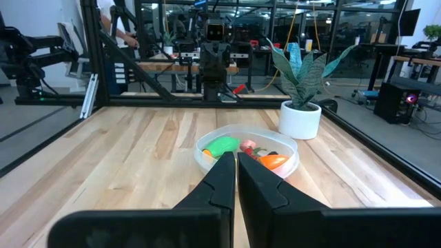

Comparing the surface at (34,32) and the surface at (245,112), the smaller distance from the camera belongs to the surface at (245,112).
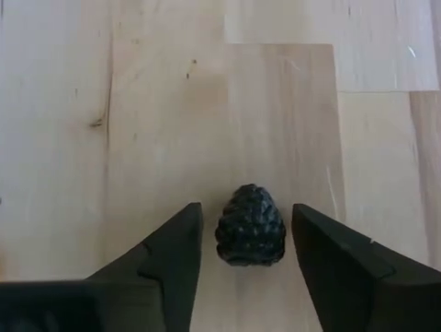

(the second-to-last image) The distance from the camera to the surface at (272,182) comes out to 74mm.
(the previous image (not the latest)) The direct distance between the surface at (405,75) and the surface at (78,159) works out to 4174mm.
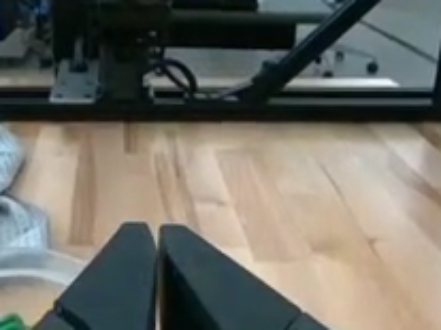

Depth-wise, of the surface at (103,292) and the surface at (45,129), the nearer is the surface at (103,292).
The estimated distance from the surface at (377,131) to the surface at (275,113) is 110mm.
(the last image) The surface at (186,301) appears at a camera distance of 83mm.
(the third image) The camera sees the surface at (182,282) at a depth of 86mm.
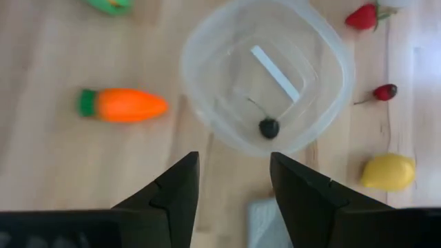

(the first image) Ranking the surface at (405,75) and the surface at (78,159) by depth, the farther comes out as the surface at (405,75).
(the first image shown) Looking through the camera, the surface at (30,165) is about 413mm away.
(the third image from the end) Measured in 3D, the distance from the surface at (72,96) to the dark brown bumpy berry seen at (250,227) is 82mm.
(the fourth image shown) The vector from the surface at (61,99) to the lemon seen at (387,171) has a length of 391mm.
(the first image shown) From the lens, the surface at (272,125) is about 626mm away.
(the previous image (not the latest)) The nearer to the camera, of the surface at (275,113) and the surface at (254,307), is the surface at (254,307).
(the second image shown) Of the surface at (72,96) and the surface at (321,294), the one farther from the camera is the surface at (72,96).
